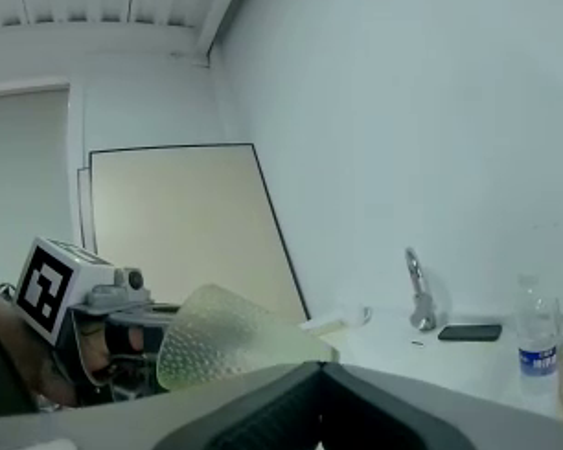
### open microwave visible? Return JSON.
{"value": false}

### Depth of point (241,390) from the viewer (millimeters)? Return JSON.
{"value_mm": 88}

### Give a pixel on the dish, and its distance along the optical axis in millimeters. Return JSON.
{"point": [219, 335], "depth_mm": 155}

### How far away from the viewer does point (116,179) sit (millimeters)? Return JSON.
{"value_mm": 1304}

